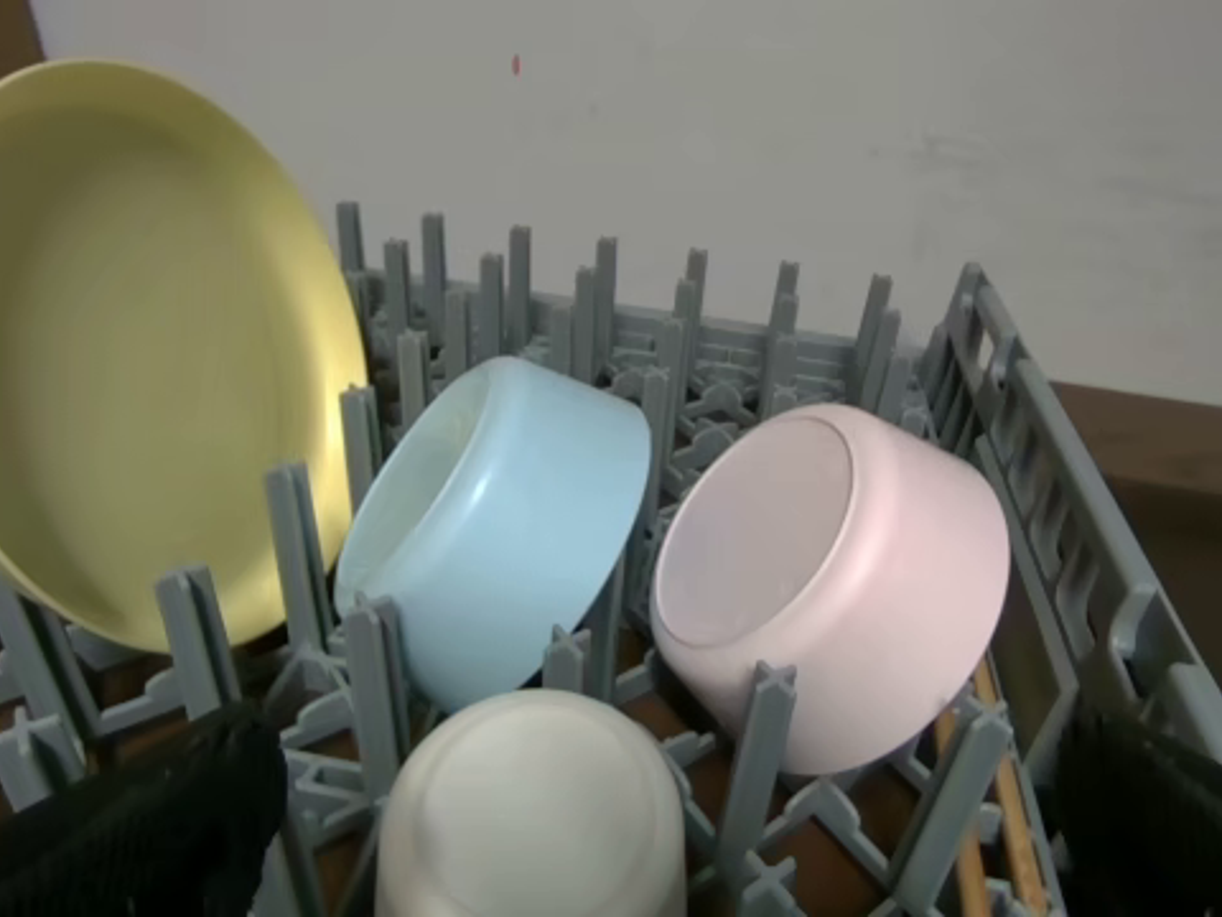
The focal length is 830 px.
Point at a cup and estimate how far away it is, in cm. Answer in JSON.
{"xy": [533, 811], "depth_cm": 15.3}
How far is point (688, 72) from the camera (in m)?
0.524
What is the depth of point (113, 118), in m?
0.251
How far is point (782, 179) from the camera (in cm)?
54.8
